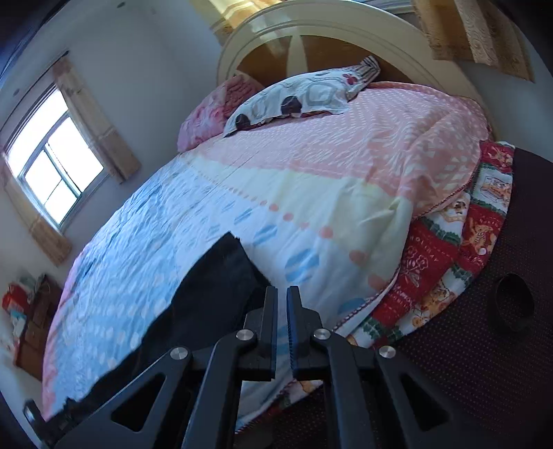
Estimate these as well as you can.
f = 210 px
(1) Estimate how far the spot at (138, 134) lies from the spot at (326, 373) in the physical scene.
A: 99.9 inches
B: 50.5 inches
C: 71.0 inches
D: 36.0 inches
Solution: A: 99.9 inches
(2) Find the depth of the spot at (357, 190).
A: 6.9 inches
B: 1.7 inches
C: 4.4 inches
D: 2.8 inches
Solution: A: 6.9 inches
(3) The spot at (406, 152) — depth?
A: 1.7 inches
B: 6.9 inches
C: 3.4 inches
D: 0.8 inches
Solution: B: 6.9 inches
